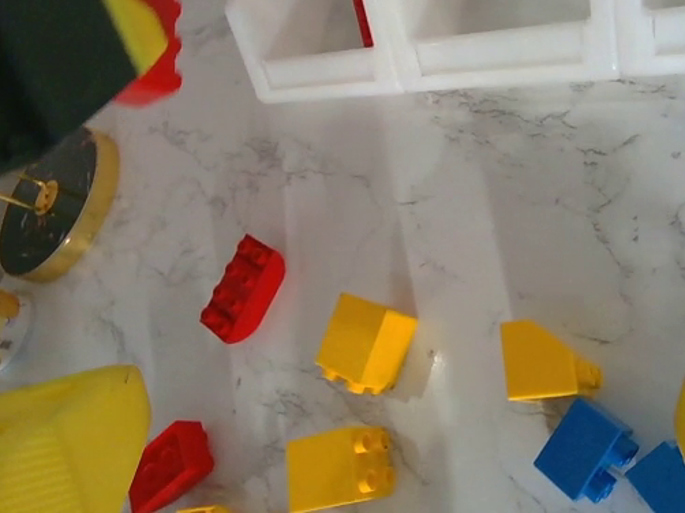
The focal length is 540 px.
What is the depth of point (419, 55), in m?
0.298
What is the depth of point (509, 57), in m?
0.273
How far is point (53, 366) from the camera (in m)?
0.436
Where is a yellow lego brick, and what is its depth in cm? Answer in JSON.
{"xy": [341, 465], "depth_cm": 24.5}
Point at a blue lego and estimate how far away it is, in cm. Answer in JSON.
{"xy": [590, 444], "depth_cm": 19.9}
